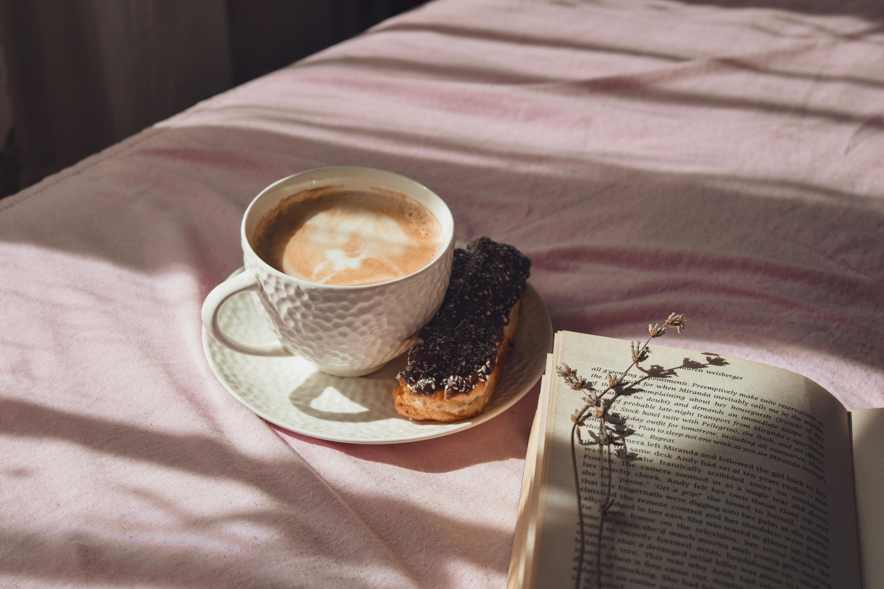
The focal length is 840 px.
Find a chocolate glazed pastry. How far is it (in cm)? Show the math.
Pixel: (465, 335)
Endpoints: (426, 418), (507, 245)
Size in the image = √((507 − 426)² + (418 − 245)²) = 191 px
True size ≈ 8.8 cm
Depth = focal length × true size / size in the image = 840 × 8.8 / 191 = 38.7 cm
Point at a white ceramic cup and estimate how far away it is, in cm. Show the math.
Pixel: (333, 307)
Endpoints: (204, 325), (452, 256)
Size in the image = √((452 − 204)² + (325 − 256)²) = 257 px
True size ≈ 11.4 cm
Depth = focal length × true size / size in the image = 840 × 11.4 / 257 = 37.3 cm
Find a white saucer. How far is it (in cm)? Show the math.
Pixel: (356, 396)
Endpoints: (221, 382), (539, 377)
Size in the image = √((539 − 221)² + (382 − 377)²) = 318 px
True size ≈ 14.9 cm
Depth = focal length × true size / size in the image = 840 × 14.9 / 318 = 39.4 cm
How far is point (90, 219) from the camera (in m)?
0.482
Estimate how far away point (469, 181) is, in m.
0.547
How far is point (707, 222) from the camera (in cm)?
51.4
